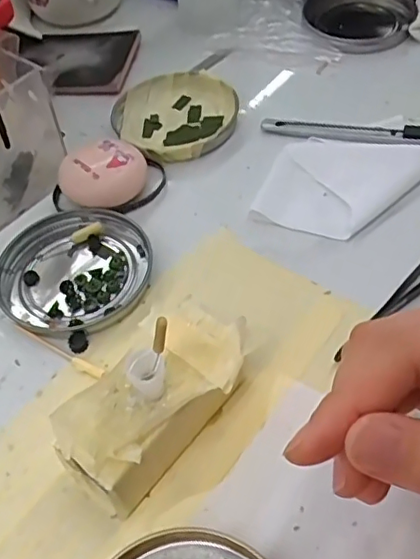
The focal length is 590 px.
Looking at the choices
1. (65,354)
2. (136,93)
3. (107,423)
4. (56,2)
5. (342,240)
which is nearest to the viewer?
(107,423)

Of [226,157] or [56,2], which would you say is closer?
[226,157]

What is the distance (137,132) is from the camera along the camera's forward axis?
375 millimetres

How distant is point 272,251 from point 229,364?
9.5 cm

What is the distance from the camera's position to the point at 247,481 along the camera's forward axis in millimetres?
232

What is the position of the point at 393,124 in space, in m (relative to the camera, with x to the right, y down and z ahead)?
(0.109, -0.092, 0.352)

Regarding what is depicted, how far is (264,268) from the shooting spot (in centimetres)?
29.9

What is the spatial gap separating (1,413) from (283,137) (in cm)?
22.1

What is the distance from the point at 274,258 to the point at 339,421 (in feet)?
0.492

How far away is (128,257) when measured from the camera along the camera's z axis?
1.010 ft

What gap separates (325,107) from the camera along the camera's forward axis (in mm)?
365

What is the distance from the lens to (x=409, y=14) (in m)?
0.432

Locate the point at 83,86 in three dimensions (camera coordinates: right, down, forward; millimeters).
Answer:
(-86, -131, 401)

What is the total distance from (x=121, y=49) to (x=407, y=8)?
8.23 inches

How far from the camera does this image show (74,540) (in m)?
0.224

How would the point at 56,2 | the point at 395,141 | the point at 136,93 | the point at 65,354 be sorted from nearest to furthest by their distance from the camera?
the point at 65,354
the point at 395,141
the point at 136,93
the point at 56,2

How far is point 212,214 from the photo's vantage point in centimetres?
32.6

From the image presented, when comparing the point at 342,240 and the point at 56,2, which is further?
the point at 56,2

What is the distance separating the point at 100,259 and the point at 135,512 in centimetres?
13.4

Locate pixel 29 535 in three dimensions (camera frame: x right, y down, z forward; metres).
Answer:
(-0.070, 0.100, 0.227)

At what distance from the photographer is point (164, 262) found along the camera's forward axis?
30.6 cm

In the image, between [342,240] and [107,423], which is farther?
[342,240]

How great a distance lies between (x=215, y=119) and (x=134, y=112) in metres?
0.054
